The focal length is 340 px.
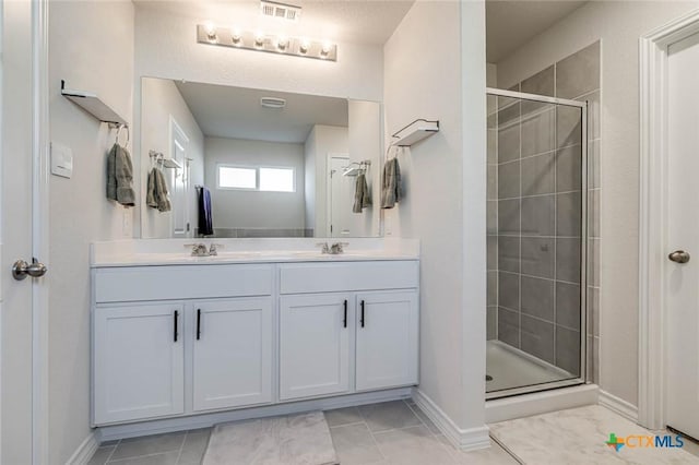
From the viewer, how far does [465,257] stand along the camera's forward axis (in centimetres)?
162

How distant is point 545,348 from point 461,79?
6.23ft

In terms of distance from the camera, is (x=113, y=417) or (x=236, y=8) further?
(x=236, y=8)

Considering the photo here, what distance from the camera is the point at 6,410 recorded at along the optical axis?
3.38 ft

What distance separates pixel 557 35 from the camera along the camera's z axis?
2.31 meters

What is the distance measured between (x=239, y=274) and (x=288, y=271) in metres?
0.26

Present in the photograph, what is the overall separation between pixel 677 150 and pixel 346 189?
1849 mm

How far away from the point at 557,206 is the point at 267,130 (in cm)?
204

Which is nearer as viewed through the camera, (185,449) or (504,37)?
(185,449)

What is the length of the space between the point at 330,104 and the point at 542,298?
6.75 feet

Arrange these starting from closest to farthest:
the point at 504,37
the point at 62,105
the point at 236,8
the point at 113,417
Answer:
1. the point at 62,105
2. the point at 113,417
3. the point at 236,8
4. the point at 504,37

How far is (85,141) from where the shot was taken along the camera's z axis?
1.54 meters

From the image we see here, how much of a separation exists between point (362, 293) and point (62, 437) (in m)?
1.45

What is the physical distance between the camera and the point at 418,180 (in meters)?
2.07

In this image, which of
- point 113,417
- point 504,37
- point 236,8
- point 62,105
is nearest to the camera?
point 62,105

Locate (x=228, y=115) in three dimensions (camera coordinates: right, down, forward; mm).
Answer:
(-823, -801, 2301)

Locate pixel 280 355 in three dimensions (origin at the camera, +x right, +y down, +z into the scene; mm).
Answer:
(-376, 666, 1828)

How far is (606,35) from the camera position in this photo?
77.7 inches

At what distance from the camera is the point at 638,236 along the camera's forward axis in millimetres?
1784

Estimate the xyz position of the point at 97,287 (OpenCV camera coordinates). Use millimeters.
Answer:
(-1198, 262, 1604)

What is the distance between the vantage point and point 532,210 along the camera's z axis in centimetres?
241

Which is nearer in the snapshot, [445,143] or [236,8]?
[445,143]

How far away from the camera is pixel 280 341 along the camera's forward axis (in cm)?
183
